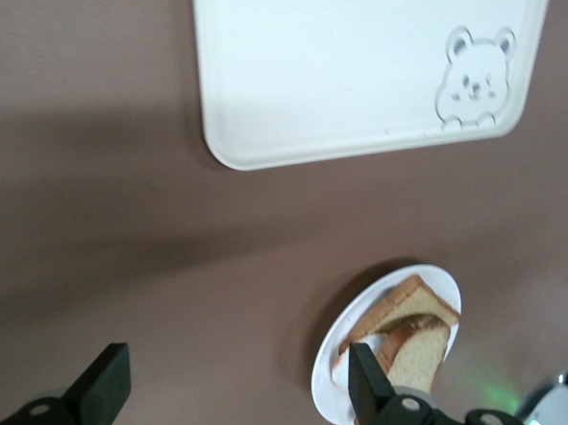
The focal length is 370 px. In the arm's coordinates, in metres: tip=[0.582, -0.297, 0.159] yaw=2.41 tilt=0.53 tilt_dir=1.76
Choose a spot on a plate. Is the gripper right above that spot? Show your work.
Plate: pixel (332, 402)
Spot straight below the gripper: (165, 218)
Offset right in the picture ≈ 0.161 m
Offset up in the picture ≈ -0.266 m
Picture right, in the arm's axes = (cos(yaw), sin(yaw)) = (cos(2.41), sin(2.41)) = (-0.744, 0.668)
Picture up, in the arm's axes = (-sin(yaw), cos(yaw)) = (-0.668, -0.744)
Move = offset right * picture right + offset up * picture up = 0.161 * (-0.744, 0.668) + (-0.266) * (-0.668, -0.744) = (0.058, 0.305) m
New position = tip + move = (0.582, -0.297) + (0.058, 0.305) = (0.640, 0.008) m
Distance to move = sqrt(0.058^2 + 0.305^2) = 0.310 m
Lined up (within 0.02 m)? 0.310 >= 0.02, so no
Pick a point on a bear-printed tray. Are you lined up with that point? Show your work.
Bear-printed tray: pixel (321, 67)
Spot straight below the gripper: (165, 218)
Offset right in the picture ≈ 0.146 m
Offset up in the picture ≈ 0.110 m
Picture right, in the arm's axes = (cos(yaw), sin(yaw)) = (cos(2.41), sin(2.41)) = (-0.744, 0.668)
Picture up, in the arm's axes = (-sin(yaw), cos(yaw)) = (-0.668, -0.744)
Move = offset right * picture right + offset up * picture up = 0.146 * (-0.744, 0.668) + 0.110 * (-0.668, -0.744) = (-0.182, 0.016) m
New position = tip + move = (0.582, -0.297) + (-0.182, 0.016) = (0.400, -0.281) m
Distance to move = sqrt((-0.182)^2 + 0.016^2) = 0.183 m
Lined up (within 0.02 m)? 0.183 >= 0.02, so no
